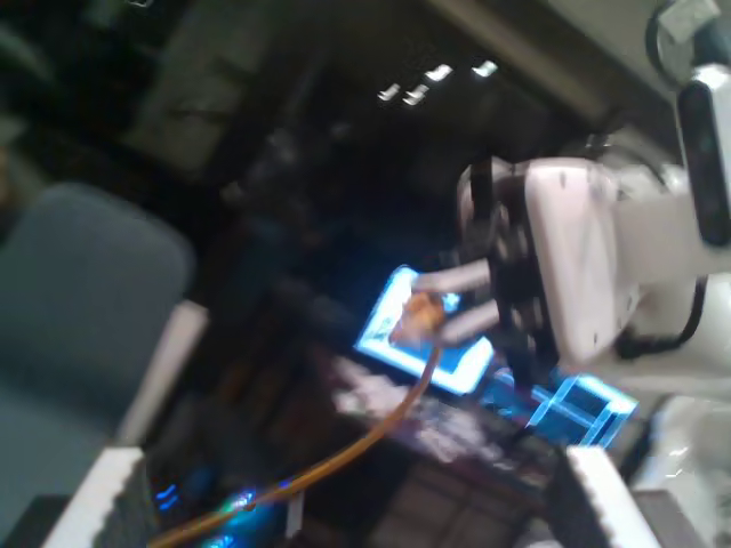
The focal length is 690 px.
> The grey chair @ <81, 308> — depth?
147.1 cm
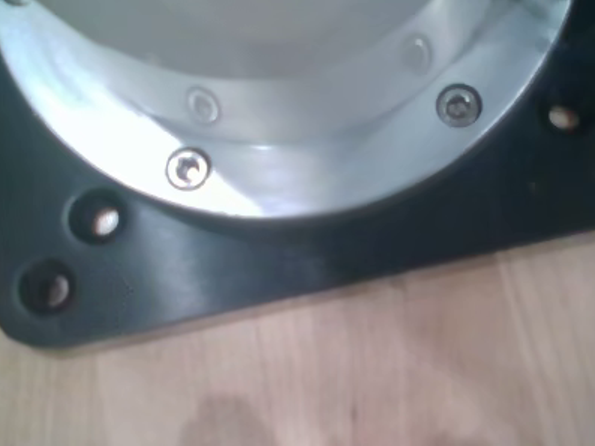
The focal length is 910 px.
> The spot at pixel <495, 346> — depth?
18.0 cm
